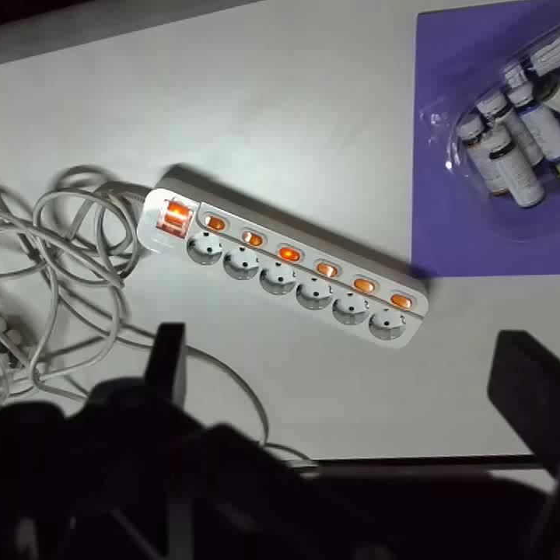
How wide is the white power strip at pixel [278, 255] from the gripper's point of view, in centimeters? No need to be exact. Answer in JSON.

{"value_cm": 9}

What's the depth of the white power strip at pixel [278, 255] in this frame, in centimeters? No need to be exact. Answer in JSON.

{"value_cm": 60}

